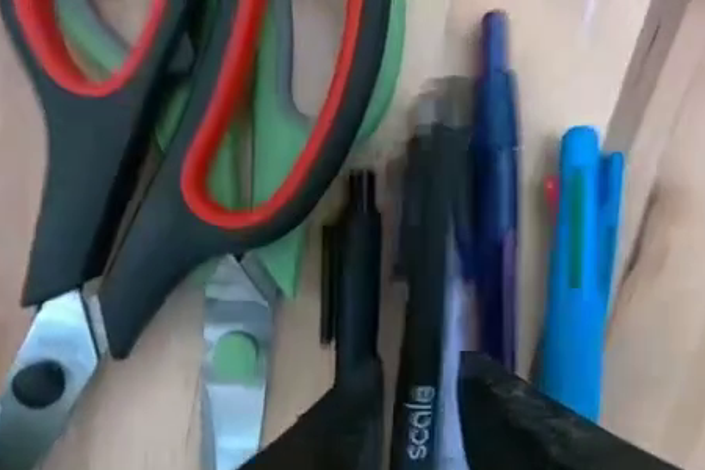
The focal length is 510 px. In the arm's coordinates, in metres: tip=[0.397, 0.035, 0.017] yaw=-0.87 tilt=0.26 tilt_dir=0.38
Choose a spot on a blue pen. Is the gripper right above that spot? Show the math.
Blue pen: pixel (589, 201)
Spot straight below the gripper: (415, 364)
Offset right in the image ~ 0.038 m
Offset up in the image ~ 0.036 m
Image right, in the arm's axes = (cos(yaw), sin(yaw)) = (cos(-0.87), sin(-0.87)) = (0.645, -0.764)
Image up, in the arm's axes = (-sin(yaw), cos(yaw)) = (0.764, 0.645)
Move = offset right * image right + offset up * image up = 0.038 * (0.645, -0.764) + 0.036 * (0.764, 0.645) = (0.052, -0.006) m
New position = tip + move = (0.397, 0.035) + (0.052, -0.006) = (0.449, 0.029) m
Distance to move = sqrt(0.052**2 + (-0.006)**2) = 0.052 m
Lined up (within 0.02 m)? 0.052 >= 0.02, so no
